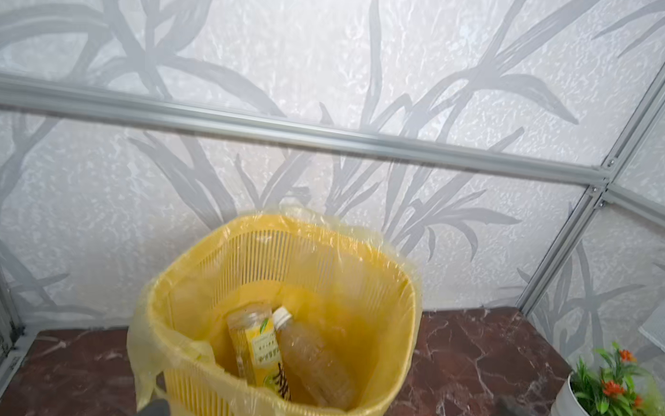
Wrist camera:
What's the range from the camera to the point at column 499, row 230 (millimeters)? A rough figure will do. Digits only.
784
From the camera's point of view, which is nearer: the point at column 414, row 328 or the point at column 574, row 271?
point at column 414, row 328
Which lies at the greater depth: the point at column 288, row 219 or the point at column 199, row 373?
point at column 288, row 219
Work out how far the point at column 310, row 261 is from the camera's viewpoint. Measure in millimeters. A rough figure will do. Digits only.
454
